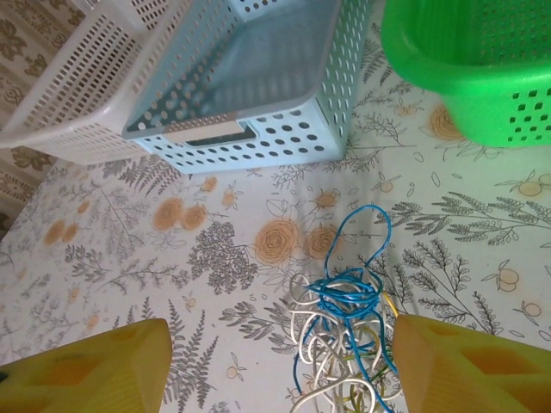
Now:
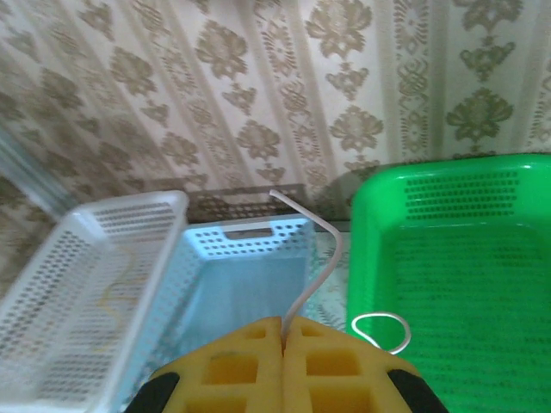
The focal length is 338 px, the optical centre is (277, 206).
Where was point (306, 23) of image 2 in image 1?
out of view
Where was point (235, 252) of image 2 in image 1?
[273, 0]
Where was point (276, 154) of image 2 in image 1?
out of view
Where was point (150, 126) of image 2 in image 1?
out of view
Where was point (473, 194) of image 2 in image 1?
out of view
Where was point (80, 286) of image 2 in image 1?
[122, 75]
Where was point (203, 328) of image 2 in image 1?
[238, 76]
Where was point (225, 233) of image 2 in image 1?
out of view
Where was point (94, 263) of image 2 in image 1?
[134, 56]
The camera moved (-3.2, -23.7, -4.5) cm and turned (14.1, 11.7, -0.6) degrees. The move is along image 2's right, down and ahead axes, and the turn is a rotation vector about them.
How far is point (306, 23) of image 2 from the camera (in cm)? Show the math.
Same point in image 1: out of view, so can't triangulate
Depth: about 35.6 cm
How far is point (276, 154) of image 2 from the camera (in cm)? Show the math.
Same point in image 1: out of view, so can't triangulate
Depth: about 50.4 cm
